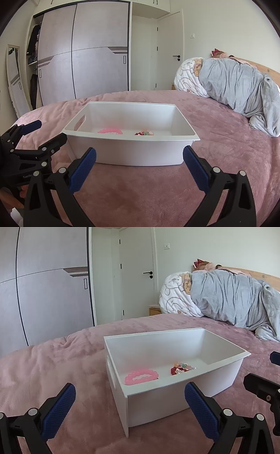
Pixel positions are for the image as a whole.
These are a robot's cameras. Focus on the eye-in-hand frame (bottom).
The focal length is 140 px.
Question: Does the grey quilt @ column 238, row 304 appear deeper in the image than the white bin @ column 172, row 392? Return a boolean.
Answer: true

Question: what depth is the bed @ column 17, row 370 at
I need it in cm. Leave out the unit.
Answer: 27.1

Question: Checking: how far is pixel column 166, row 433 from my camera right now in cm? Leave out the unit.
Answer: 17.1

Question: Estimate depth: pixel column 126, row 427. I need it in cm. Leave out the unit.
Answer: 16.0

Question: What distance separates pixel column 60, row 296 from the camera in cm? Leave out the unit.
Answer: 132.2

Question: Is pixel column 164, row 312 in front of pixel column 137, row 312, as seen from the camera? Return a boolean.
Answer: true

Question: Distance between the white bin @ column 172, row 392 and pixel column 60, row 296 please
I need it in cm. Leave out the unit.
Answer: 160.8

